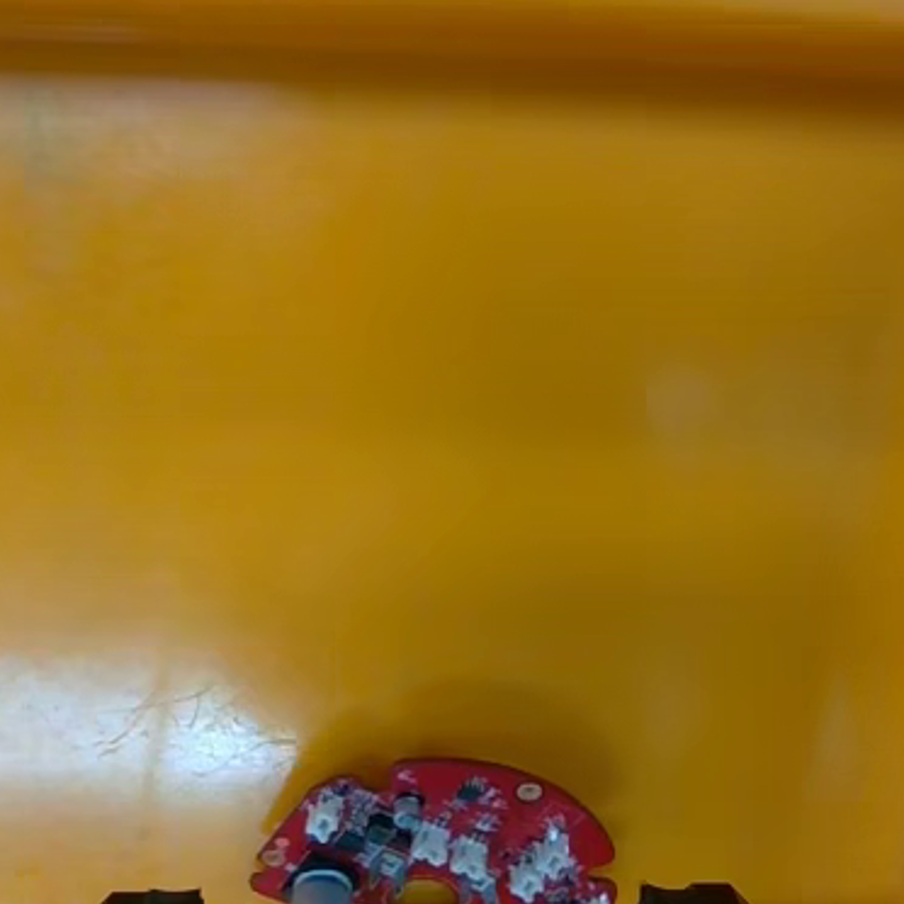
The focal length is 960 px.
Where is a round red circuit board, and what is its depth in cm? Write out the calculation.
Pixel: (501, 849)
Endpoints: (256, 869), (591, 869)
Size in the image = 591 - 256 = 335 px
Real size: about 8.8 cm
Distance = focal length * real size / size in the image = 960 * 8.8 / 335 = 25.2 cm
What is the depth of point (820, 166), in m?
0.197
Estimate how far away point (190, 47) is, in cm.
17.7
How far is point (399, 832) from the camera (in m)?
0.237
